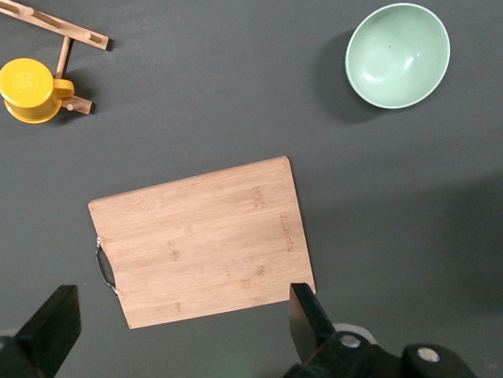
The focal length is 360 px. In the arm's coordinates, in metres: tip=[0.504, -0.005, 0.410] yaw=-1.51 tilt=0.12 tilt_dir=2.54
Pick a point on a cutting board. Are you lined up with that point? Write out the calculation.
Cutting board: at (203, 238)
Going straight down, the gripper lands at: (221, 161)
Offset right in the picture ≈ -0.031 m
Offset up in the picture ≈ -0.125 m
Picture right, in the arm's axes = (cos(yaw), sin(yaw)) = (cos(-1.51), sin(-1.51)) = (0.061, -0.998)
Picture up, in the arm's axes = (-sin(yaw), cos(yaw)) = (0.998, 0.061)
Move = offset right × picture right + offset up × picture up = -0.031 × (0.061, -0.998) + (-0.125) × (0.998, 0.061) = (-0.127, 0.023) m
Goal = tip + move = (0.504, -0.005) + (-0.127, 0.023) = (0.377, 0.018) m
Distance to move = √((-0.127)² + 0.023²) = 0.129 m
Lined up (within 0.02 m)? 0.129 ≥ 0.02, so no
